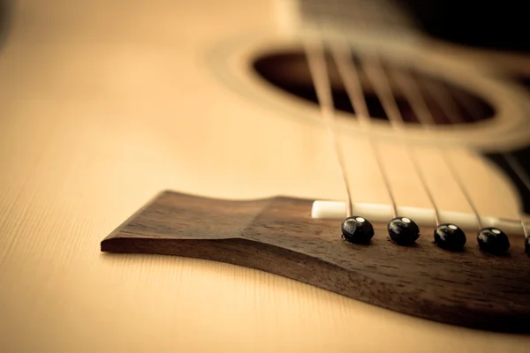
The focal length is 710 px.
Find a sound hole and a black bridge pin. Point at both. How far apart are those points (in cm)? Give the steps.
Sound hole: pixel (304, 88), depth ≈ 29.7 cm
Black bridge pin: pixel (357, 229), depth ≈ 16.7 cm
Gap across the image ≈ 5.0 cm
Depth gap = 29.7 − 16.7 = 13.0 cm
Distance = √(gap across the image² + depth gap²) = √(5.0² + 13.0²) = 13.9 cm
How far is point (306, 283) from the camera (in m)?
0.165
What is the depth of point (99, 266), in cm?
16.3
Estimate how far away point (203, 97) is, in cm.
23.3
